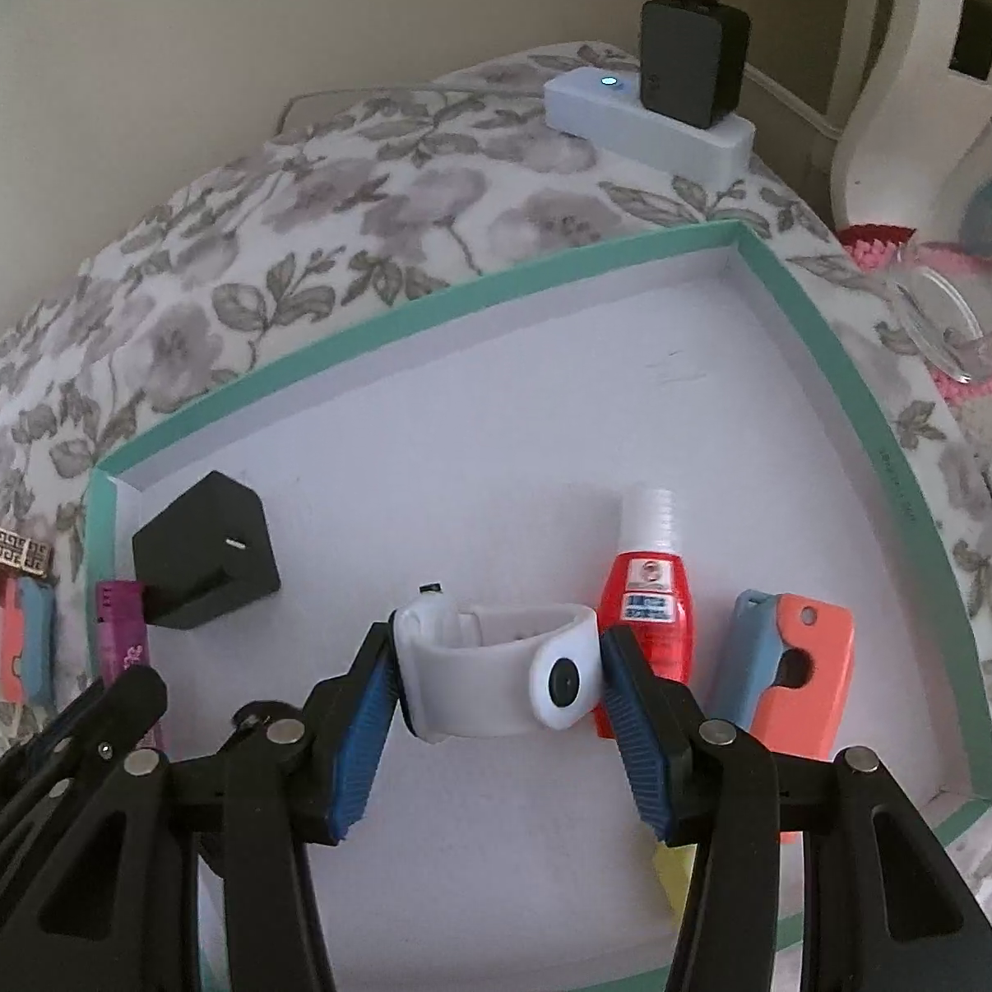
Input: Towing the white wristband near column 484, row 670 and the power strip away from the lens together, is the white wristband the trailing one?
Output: yes
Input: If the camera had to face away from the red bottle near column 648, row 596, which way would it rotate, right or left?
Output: left
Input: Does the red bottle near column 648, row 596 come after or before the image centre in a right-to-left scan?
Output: before
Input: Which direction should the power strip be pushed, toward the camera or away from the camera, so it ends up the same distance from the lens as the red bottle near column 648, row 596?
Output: toward the camera
